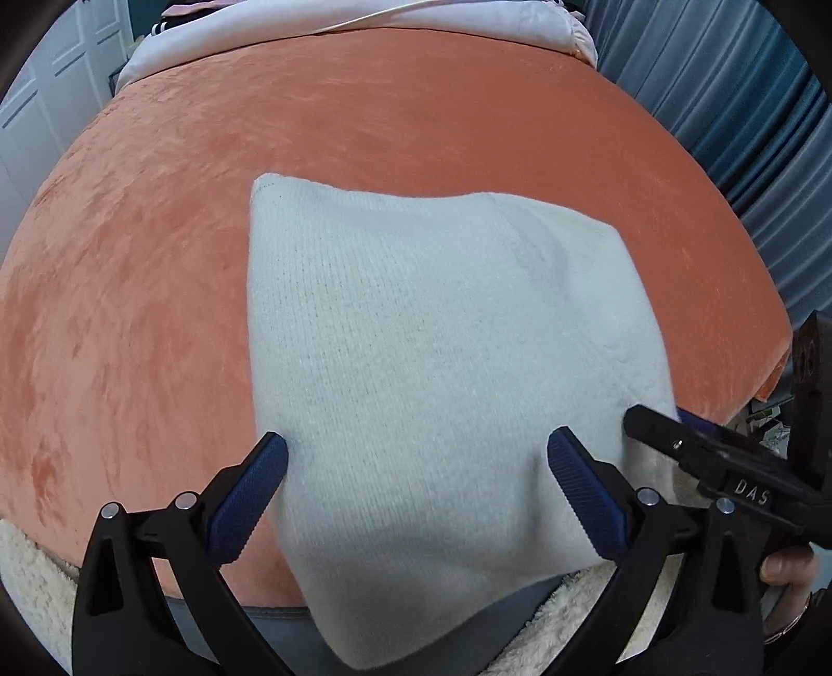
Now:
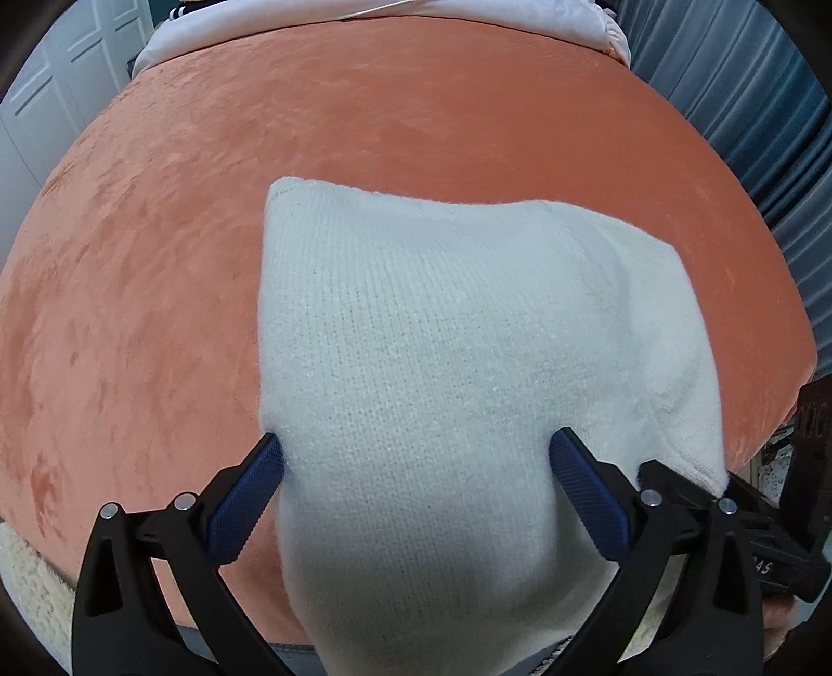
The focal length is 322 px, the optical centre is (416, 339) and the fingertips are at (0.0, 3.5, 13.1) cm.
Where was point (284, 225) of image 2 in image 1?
[268, 213]
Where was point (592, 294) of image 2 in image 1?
[533, 275]
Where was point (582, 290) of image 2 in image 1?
[524, 272]
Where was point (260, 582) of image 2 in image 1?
[257, 567]
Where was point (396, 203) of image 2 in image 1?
[363, 198]
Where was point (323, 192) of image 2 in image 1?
[300, 187]
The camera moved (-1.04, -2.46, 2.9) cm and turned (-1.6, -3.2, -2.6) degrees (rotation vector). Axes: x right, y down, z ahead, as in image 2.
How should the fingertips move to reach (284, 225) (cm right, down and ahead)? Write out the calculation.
Match in image 1: (268, 213)
Lens distortion: too large to triangulate
Estimated depth ≈ 13.6 cm
Right of the camera ≈ -6.2 cm
Down from the camera ≈ -5.4 cm
From the fingertips = (right, down, depth) - fingertips = (-6.2, -5.4, 13.6) - (0.0, 3.5, 13.1) = (-6.2, -8.9, 0.5) cm
Between the fingers? no
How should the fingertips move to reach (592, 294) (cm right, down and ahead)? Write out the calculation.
Match in image 1: (533, 275)
Lens distortion: too large to triangulate
Estimated depth ≈ 13.5 cm
Right of the camera ≈ 8.3 cm
Down from the camera ≈ -2.2 cm
From the fingertips = (right, down, depth) - fingertips = (8.3, -2.2, 13.5) - (0.0, 3.5, 13.1) = (8.3, -5.7, 0.4) cm
Between the fingers? no
